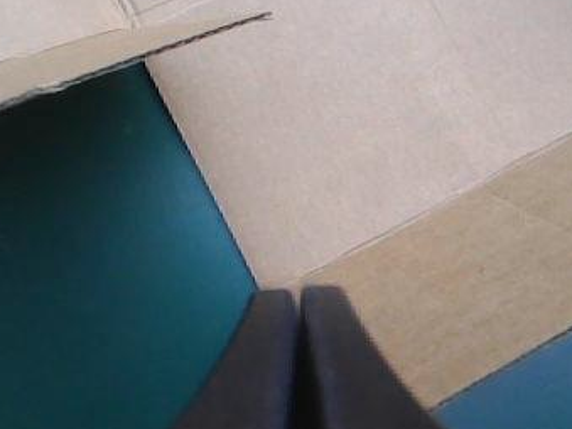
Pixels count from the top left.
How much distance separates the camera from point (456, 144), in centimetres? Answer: Estimated at 29.0 centimetres.
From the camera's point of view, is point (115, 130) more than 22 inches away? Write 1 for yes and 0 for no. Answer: 0
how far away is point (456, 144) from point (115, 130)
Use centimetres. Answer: Straight line: 11.8 centimetres.
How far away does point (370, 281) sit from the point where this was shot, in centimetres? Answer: Depth: 26.3 centimetres.
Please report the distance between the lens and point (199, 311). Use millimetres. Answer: Looks like 282 millimetres.
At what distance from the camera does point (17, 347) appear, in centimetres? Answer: The camera is 27.8 centimetres from point (17, 347).
